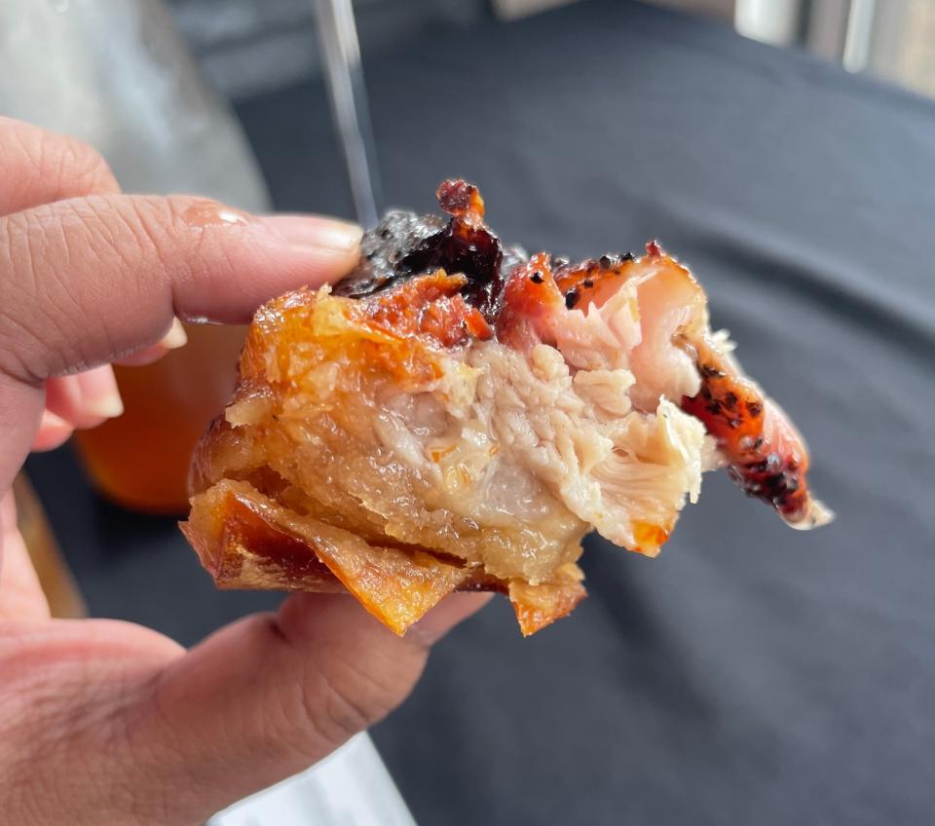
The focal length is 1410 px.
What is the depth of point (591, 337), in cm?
20.2
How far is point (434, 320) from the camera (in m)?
0.199
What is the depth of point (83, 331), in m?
0.209
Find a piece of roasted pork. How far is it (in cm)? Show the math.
Position in the image: (474, 424)
Edges: (197, 463), (752, 385)
Size in pixels = √((752 − 197)² + (463 − 385)²) = 560 px
Real size ≈ 8.0 cm
Depth = focal length × real size ÷ size in pixels = 1410 × 8.0 ÷ 560 = 20.1 cm
